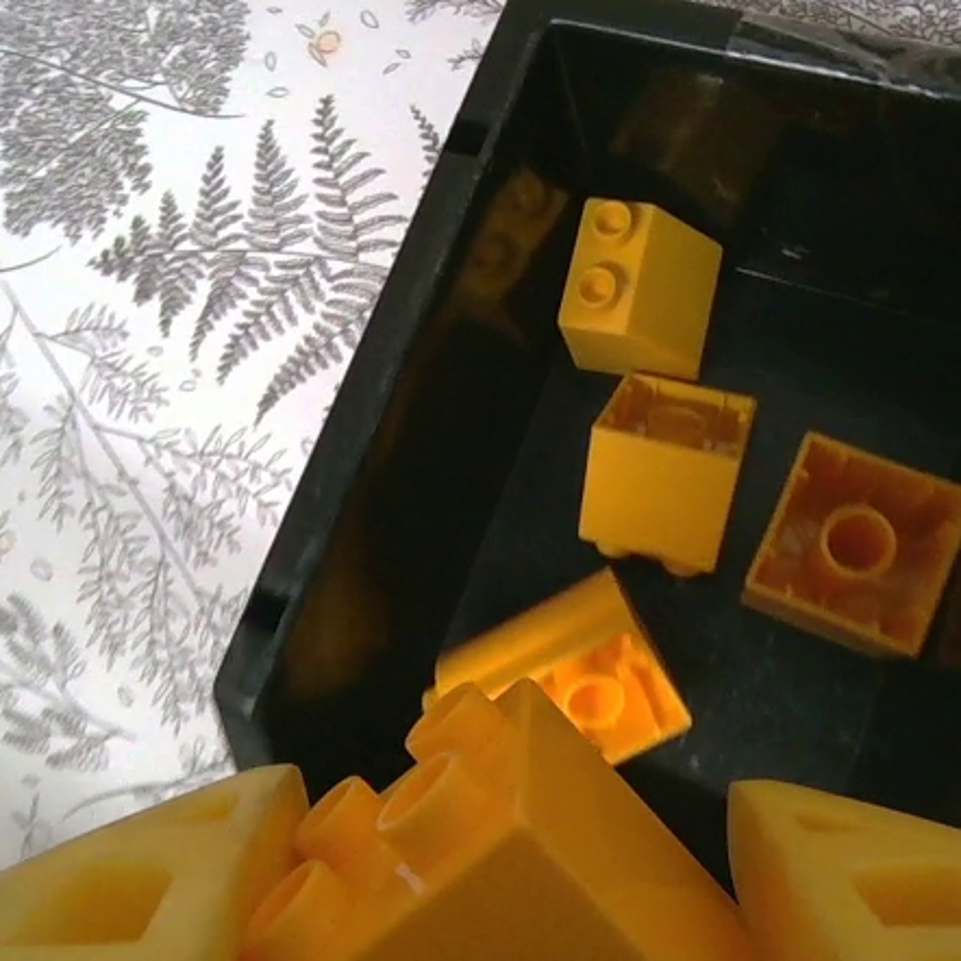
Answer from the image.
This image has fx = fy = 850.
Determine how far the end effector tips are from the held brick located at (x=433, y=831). approx 1.1 inches
